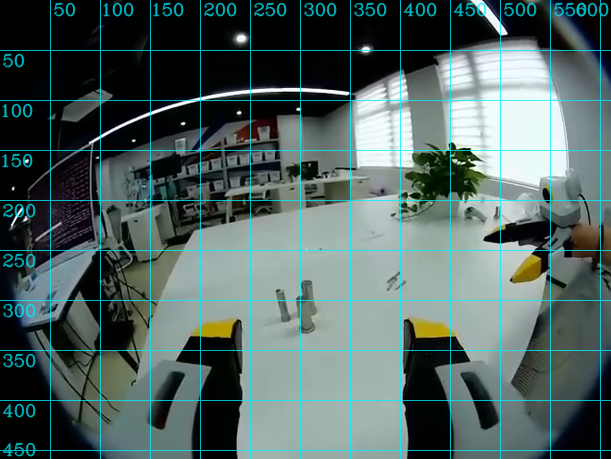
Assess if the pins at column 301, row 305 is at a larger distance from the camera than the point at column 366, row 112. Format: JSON {"answer": false}
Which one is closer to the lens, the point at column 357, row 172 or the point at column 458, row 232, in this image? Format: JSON {"answer": "point at column 458, row 232"}
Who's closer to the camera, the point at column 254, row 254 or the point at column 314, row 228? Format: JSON {"answer": "point at column 254, row 254"}
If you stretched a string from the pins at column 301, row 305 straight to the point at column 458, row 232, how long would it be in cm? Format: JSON {"answer_cm": 68}
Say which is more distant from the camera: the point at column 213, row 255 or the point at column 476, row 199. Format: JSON {"answer": "point at column 476, row 199"}
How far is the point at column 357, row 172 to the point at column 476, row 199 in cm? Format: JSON {"answer_cm": 333}
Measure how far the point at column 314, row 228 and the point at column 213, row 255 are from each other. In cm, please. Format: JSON {"answer_cm": 42}
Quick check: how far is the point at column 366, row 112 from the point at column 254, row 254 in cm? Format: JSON {"answer_cm": 426}
